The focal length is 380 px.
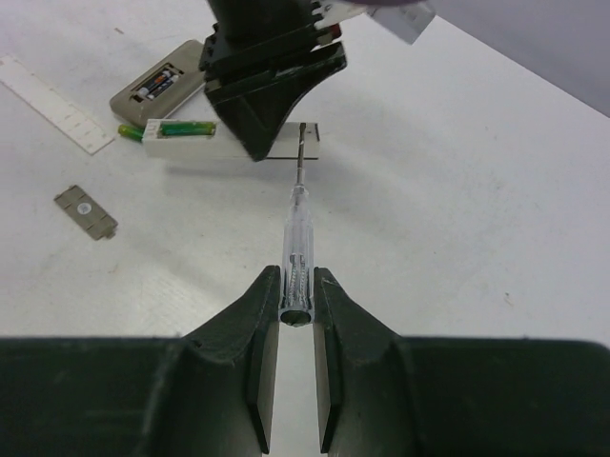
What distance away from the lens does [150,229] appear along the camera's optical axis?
336mm

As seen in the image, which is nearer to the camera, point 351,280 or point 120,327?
point 120,327

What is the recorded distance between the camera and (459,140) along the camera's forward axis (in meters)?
0.47

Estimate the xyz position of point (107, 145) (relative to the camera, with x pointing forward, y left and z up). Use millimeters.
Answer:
(362, 190, 80)

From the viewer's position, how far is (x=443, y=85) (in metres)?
0.51

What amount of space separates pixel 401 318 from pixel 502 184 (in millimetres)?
227

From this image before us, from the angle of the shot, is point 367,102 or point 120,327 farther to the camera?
point 367,102

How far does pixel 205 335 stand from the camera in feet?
0.26

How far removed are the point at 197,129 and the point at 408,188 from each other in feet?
0.77

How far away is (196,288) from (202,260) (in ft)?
0.08

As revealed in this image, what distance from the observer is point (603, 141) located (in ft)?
1.73

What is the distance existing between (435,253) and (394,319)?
8.9 centimetres

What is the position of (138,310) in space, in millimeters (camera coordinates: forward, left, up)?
(306, 135, -69)

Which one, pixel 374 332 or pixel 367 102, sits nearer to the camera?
pixel 374 332

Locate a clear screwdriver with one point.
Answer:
(296,228)

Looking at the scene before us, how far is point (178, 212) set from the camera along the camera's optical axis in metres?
0.35

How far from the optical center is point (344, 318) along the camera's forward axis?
0.296 ft

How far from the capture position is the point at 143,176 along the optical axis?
356mm
